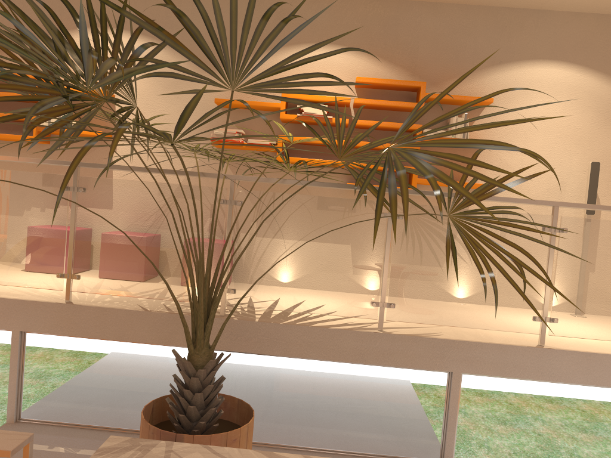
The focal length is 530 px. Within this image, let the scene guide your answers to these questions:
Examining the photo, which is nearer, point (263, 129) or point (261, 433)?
point (261, 433)

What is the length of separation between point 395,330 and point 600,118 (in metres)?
2.81

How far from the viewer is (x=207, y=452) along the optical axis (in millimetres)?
2275

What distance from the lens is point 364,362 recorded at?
3275 mm

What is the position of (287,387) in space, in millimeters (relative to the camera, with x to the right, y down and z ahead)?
(-111, 1000, 3342)

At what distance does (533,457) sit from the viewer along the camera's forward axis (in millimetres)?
3299

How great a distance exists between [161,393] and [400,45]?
3413 millimetres

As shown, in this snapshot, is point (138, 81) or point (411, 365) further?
point (138, 81)

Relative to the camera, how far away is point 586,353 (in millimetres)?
3220

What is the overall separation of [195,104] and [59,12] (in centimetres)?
432

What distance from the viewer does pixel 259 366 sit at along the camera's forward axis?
335cm

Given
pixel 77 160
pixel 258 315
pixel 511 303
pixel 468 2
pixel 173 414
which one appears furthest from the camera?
pixel 468 2

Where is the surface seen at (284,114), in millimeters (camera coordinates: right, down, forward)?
(-179, -966, 4471)

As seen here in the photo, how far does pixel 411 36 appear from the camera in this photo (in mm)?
4616

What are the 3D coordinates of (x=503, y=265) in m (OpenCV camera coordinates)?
(1.22, 0.22, 3.25)

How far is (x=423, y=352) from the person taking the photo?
3.26 m

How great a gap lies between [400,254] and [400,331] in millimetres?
499

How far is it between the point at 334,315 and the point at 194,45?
9.30 feet

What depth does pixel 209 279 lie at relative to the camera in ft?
9.25

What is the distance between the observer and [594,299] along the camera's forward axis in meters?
3.24

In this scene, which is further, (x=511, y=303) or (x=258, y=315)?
(x=258, y=315)

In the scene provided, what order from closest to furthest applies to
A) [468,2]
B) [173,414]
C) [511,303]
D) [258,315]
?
[173,414]
[511,303]
[258,315]
[468,2]

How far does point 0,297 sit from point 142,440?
1.67 m
